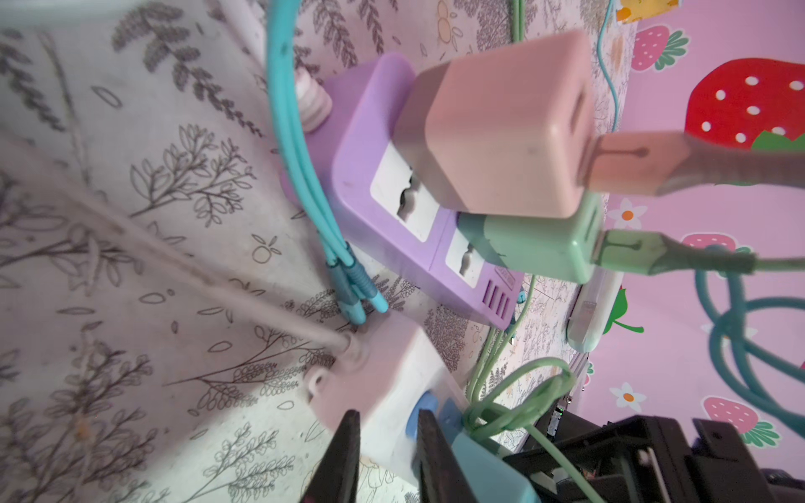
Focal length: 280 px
To grasp the pink charger located at column 510, row 126, the jaws have to slide right.
The side offset from the fingertips to the purple power strip located at column 374, row 144 works out to 0.4 centimeters left.
To line the gripper up with the purple power strip located at column 374, row 144 in its own frame, it must move 8.0 centimeters up.
